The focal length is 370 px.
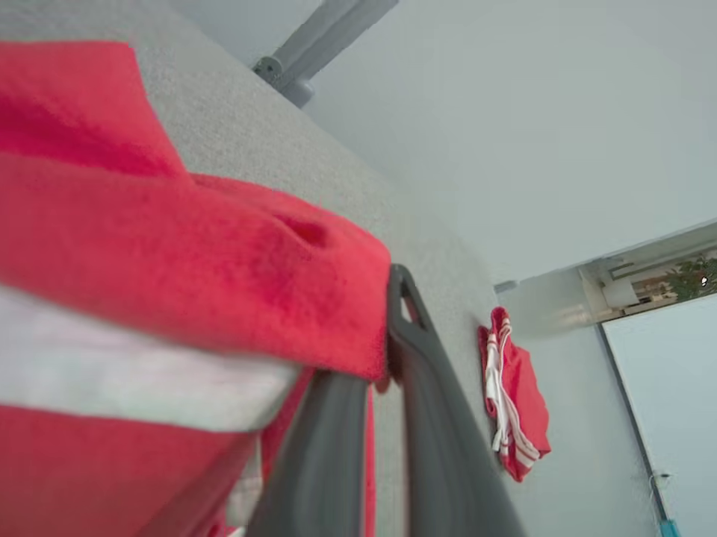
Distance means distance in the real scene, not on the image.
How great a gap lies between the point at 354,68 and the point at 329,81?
5.1 cm

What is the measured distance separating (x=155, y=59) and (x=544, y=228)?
0.995 metres

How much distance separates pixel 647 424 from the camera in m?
2.478

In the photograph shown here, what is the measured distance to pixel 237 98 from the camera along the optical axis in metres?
0.285

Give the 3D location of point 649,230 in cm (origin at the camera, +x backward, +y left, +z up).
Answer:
(-96.0, -79.8, 10.5)

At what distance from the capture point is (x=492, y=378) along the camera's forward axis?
446 millimetres

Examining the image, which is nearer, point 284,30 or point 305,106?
point 284,30

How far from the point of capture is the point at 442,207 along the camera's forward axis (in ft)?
3.033

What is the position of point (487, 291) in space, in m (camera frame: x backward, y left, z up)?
(-0.619, -0.220, -0.040)

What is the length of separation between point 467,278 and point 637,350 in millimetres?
2968

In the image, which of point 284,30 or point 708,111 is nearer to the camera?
point 284,30

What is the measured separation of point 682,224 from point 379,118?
2.762 ft

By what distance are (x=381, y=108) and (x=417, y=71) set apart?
96 mm

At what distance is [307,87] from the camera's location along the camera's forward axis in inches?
25.29

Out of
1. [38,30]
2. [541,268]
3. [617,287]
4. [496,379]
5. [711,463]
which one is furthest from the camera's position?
[617,287]

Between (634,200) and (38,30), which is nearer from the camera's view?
(38,30)

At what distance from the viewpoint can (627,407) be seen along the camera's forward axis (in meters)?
2.627

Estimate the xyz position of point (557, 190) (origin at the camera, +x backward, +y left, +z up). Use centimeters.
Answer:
(-85.6, -47.9, 18.8)

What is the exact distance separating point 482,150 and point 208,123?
65.0cm

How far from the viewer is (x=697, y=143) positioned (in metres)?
0.692

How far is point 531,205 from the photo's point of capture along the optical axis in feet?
2.987

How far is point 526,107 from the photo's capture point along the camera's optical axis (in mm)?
667

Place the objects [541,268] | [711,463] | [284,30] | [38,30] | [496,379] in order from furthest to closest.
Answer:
[711,463] → [541,268] → [284,30] → [496,379] → [38,30]
